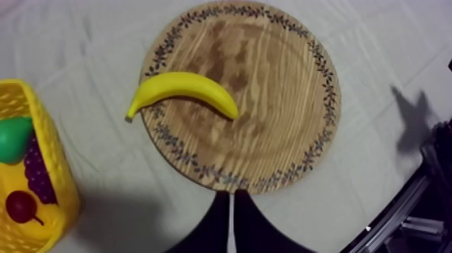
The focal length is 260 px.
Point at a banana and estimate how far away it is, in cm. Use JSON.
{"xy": [171, 83], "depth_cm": 31.3}
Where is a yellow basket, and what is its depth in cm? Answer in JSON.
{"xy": [29, 237], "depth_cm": 28.3}
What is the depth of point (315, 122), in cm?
35.1
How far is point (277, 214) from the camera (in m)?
0.347
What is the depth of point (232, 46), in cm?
35.4
